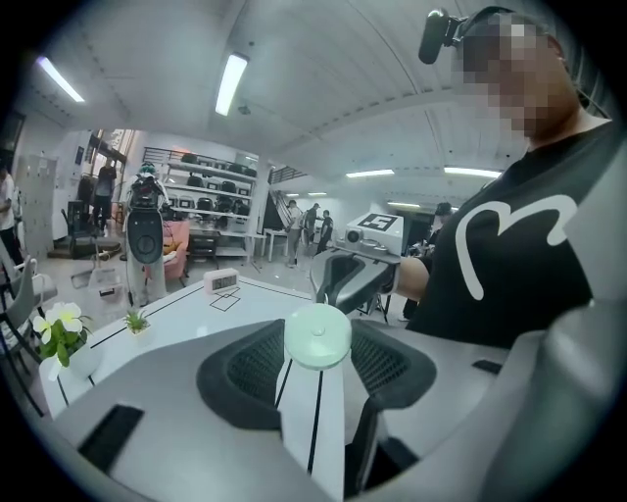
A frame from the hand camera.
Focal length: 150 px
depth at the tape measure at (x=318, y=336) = 10.7 cm
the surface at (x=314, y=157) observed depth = 344.3 cm
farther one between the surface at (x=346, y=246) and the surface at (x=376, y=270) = the surface at (x=346, y=246)
